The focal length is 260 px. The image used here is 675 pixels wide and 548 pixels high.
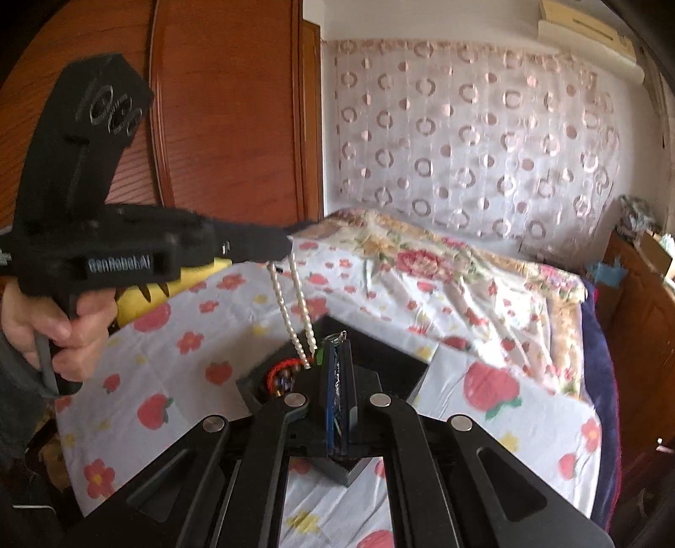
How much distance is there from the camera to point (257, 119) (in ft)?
2.94

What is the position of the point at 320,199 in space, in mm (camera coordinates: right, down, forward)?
(-147, -785, 2302)

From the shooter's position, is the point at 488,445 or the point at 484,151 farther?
the point at 484,151

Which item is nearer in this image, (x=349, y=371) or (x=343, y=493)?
(x=349, y=371)

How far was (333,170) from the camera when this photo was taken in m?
2.16

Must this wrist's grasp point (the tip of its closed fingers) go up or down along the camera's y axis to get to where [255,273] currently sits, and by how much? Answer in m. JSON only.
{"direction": "up", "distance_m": 0.056}

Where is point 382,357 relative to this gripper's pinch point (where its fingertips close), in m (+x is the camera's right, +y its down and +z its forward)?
(0.045, 0.037, 0.123)

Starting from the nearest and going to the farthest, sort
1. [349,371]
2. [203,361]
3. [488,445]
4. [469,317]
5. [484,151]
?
[488,445] < [349,371] < [203,361] < [469,317] < [484,151]

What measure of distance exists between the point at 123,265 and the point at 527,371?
0.76 m

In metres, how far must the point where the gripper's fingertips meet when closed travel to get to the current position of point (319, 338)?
0.16

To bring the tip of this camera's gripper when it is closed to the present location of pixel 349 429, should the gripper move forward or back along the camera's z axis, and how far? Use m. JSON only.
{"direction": "back", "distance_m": 0.059}

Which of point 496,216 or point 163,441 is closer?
point 163,441

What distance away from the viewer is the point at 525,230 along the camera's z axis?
4.948 feet

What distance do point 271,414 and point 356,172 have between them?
2222 millimetres

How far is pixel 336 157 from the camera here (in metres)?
2.07

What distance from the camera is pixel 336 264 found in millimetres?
989

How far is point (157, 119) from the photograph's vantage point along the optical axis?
54.5 cm

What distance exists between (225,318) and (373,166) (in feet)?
6.34

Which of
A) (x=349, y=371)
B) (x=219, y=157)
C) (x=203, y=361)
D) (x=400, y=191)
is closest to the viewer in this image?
(x=349, y=371)

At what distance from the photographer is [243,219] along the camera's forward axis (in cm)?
103.9

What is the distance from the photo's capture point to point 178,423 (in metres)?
0.21

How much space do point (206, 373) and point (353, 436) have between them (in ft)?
0.90

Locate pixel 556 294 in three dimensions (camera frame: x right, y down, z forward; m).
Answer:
(0.912, 0.039, 0.788)

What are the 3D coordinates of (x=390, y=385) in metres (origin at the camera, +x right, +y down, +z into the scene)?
(0.056, 0.107, 0.255)

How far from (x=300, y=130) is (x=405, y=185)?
3.474 ft

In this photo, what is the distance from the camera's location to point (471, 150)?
4.810ft

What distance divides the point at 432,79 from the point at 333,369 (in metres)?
2.04
